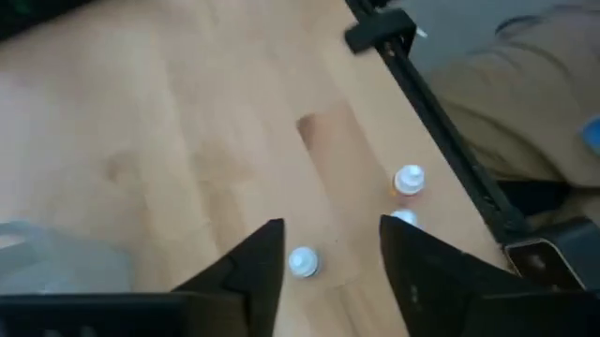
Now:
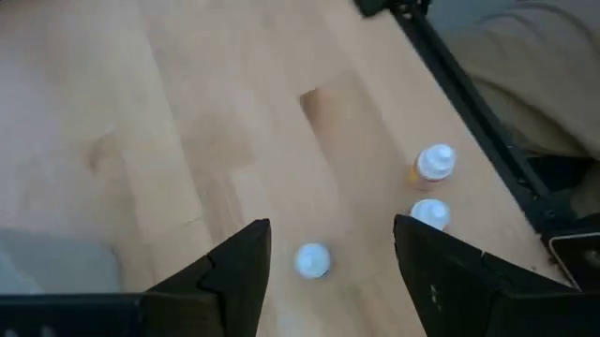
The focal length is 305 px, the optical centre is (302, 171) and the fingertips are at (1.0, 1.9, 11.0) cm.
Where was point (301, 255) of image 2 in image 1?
[292, 257]
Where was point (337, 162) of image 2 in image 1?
[328, 178]
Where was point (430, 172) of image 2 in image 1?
[405, 188]
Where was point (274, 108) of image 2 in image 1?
[273, 130]
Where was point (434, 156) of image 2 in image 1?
[408, 174]
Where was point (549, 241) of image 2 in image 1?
[505, 249]
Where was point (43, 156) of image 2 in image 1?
[67, 168]
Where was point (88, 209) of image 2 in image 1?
[106, 216]
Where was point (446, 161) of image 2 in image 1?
[417, 178]
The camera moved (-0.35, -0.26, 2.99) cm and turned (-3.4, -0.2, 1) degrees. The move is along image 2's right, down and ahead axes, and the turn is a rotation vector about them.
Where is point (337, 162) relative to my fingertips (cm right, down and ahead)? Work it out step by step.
Same point in image 1: (328, 178)
Lens distortion: small
With the camera's turn undone = (328, 178) rotated by (3.4, 0.2, -1) degrees = (329, 159)
Parallax in x = 329 − 337 = -8 px, too small to triangulate
Depth ≈ 20.3 cm
Right of the camera = (x − centre x) × depth ÷ focal length = (337 − 302) × 20.3 ÷ 305 = 2.3 cm
Down from the camera = (y − centre y) × depth ÷ focal length = (162 − 171) × 20.3 ÷ 305 = -0.6 cm
Offset = (right, down, depth) − fingertips = (2.3, -0.6, 20.3) − (1.0, 1.9, 11.0) = (1.3, -2.5, 9.3) cm
Would the fingertips close on that exact spot? no
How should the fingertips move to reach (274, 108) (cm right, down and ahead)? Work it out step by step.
Same point in image 1: (273, 130)
Lens distortion: small
With the camera's turn undone = (273, 130) rotated by (3.4, 0.2, -1) degrees = (273, 112)
Parallax in y = 112 − 108 = 4 px, too small to triangulate
Depth ≈ 22.1 cm
Right of the camera = (x − centre x) × depth ÷ focal length = (274 − 302) × 22.1 ÷ 305 = -2.0 cm
Down from the camera = (y − centre y) × depth ÷ focal length = (108 − 171) × 22.1 ÷ 305 = -4.6 cm
Offset = (right, down, depth) − fingertips = (-2.0, -4.6, 22.1) − (1.0, 1.9, 11.0) = (-3.0, -6.5, 11.1) cm
Would the fingertips close on that exact spot? no
